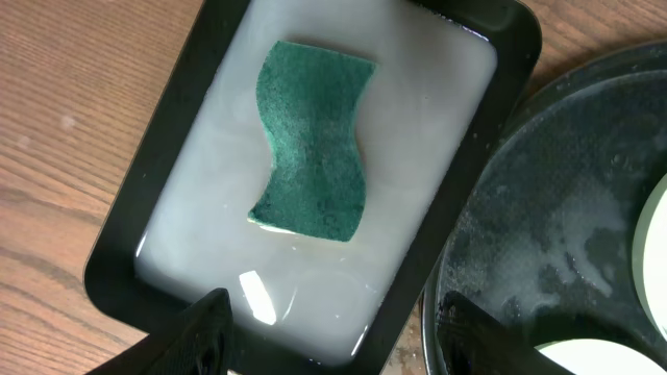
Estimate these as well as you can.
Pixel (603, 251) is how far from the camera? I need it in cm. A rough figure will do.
24 centimeters
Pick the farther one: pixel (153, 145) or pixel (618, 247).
pixel (618, 247)
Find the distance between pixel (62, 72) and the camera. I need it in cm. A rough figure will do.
23 centimeters
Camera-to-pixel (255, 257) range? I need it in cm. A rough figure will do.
23 centimeters
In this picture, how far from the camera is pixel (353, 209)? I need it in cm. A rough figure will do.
21 centimeters
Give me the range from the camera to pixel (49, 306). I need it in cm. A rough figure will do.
24 centimeters
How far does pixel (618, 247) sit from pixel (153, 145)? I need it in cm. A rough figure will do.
32 centimeters
